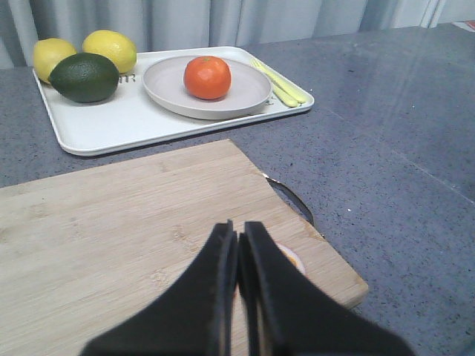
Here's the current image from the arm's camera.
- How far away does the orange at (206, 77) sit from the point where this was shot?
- About 20.5 in
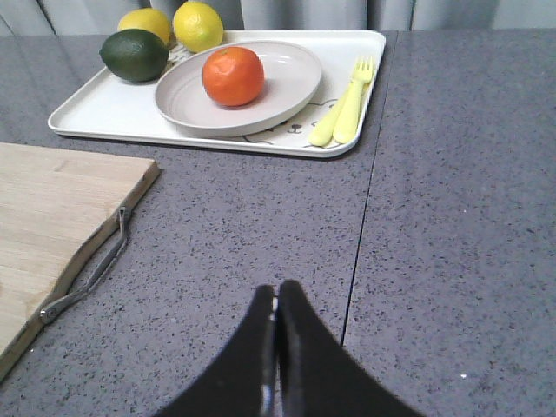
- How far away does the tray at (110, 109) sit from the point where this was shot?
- About 21.6 in
